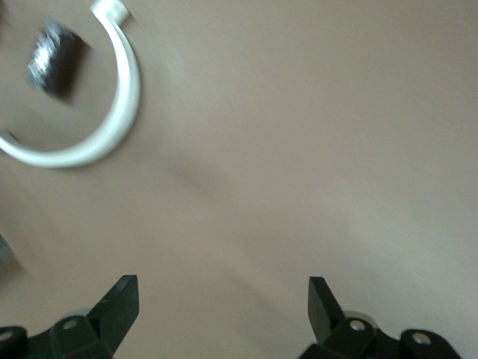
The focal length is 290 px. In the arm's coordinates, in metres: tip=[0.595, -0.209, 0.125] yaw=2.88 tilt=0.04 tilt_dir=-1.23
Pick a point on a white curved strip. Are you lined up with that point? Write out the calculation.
White curved strip: pixel (112, 13)
Spot straight below the gripper: (234, 237)
Offset right in the image: about -0.109 m
Offset up in the image: about 0.216 m
Image right, in the arm's axes = (cos(yaw), sin(yaw)) = (cos(2.88), sin(2.88)) = (-0.966, 0.259)
Image up, in the arm's axes = (-sin(yaw), cos(yaw)) = (-0.259, -0.966)
Move = offset right * image right + offset up * image up = -0.109 * (-0.966, 0.259) + 0.216 * (-0.259, -0.966) = (0.049, -0.237) m
Target = tip + move = (0.595, -0.209) + (0.049, -0.237) = (0.644, -0.446) m
Distance to move = sqrt(0.049^2 + (-0.237)^2) = 0.242 m
Lined up (within 0.02 m)? 0.242 >= 0.02, so no
